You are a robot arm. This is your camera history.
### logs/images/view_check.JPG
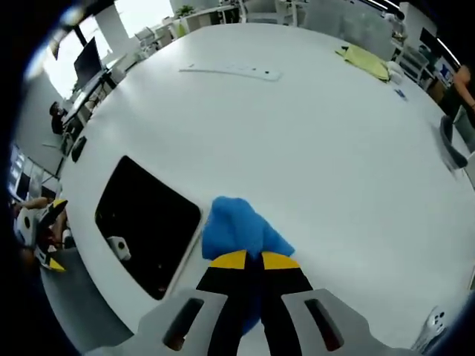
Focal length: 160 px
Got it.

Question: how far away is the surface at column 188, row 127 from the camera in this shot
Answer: Looks like 24.7 cm.

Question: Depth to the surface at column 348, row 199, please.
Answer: About 17.7 cm from the camera.

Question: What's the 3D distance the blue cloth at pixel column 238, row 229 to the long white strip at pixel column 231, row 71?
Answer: approx 35.3 cm

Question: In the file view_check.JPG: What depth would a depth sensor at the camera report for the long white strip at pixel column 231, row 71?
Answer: The depth is 30.4 cm.

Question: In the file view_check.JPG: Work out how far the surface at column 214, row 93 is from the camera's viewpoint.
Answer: Approximately 27.6 cm.

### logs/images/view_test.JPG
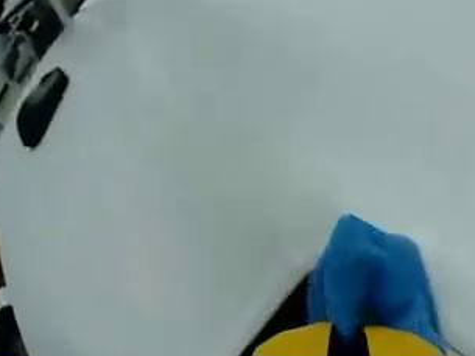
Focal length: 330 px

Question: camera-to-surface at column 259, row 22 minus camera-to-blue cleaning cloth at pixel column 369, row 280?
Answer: The gap is 10.8 cm.

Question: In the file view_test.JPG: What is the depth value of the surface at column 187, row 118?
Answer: It's 21.8 cm away.

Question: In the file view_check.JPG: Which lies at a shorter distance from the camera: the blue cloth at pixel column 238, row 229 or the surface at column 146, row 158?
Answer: the blue cloth at pixel column 238, row 229

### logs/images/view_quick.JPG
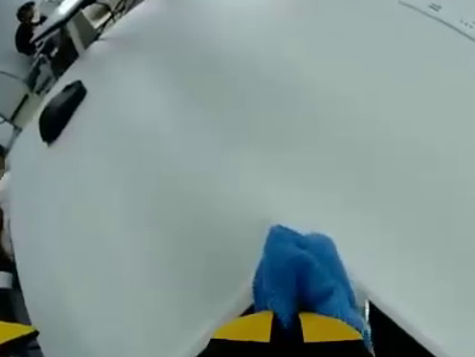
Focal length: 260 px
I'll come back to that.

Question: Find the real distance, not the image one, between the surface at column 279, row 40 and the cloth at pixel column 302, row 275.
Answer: About 21.2 cm apart.

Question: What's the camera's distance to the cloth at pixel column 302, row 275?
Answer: Approximately 11.4 cm.

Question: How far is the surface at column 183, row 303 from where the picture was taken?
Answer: Somewhere near 15.2 cm.

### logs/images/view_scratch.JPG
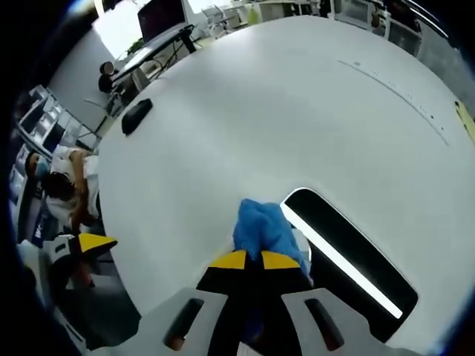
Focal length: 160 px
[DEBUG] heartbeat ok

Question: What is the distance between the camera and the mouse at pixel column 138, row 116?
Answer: Estimated at 27.0 cm.

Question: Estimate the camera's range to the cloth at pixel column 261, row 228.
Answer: That's 11.5 cm.

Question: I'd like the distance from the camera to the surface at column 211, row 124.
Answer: The depth is 21.0 cm.

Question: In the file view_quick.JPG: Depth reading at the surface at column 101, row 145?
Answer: 24.9 cm.

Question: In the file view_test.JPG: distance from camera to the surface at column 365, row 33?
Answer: About 17.1 cm from the camera.

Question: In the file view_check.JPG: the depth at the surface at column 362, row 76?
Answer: Roughly 28.2 cm.

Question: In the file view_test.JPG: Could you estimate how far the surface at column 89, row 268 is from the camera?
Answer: Close to 23.2 cm.

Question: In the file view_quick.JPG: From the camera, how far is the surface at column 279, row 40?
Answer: I'd estimate 22.3 cm.

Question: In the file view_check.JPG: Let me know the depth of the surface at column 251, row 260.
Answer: The surface at column 251, row 260 sits about 10.2 cm away.

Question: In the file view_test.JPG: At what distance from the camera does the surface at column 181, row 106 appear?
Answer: 22.6 cm from the camera.

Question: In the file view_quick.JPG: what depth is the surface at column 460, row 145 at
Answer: 12.8 cm, roughly.

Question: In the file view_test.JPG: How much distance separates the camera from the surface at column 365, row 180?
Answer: I'd say 14.5 cm.

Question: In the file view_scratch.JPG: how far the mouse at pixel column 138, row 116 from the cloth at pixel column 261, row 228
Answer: The distance is about 35.3 cm.

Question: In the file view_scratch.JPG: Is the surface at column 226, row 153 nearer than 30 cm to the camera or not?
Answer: yes

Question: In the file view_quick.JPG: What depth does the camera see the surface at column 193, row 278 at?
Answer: Roughly 15.7 cm.

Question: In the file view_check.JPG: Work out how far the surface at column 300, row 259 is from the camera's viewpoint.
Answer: Estimated at 16.0 cm.

